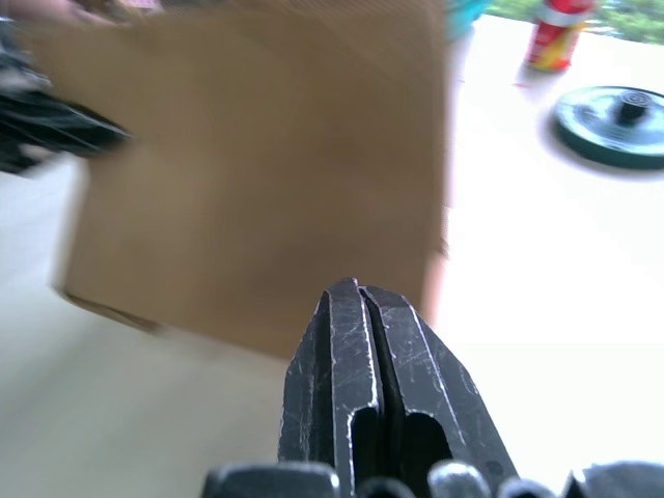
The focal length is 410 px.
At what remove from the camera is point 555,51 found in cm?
42.5

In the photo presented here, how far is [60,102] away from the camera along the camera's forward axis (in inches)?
7.42

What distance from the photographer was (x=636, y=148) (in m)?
0.313

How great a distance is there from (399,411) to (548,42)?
48.6 centimetres

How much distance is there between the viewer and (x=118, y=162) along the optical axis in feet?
0.650

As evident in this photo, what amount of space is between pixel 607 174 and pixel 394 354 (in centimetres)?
32.6

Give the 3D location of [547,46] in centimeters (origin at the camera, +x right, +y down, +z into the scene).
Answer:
(23.0, -21.3, 42.3)

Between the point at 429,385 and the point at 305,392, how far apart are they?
0.74 inches

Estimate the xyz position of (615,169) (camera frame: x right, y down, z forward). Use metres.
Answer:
(0.223, -0.062, 0.314)

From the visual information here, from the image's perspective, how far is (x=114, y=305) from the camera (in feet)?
0.720

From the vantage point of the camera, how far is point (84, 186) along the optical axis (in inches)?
8.30

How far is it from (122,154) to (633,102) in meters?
0.388

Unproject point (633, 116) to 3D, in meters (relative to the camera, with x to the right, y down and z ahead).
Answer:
(0.251, -0.109, 0.332)

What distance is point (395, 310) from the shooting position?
76 millimetres

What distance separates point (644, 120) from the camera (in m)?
0.326

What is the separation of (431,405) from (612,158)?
0.346 metres

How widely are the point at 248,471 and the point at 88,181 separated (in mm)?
206

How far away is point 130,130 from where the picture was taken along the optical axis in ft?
0.613
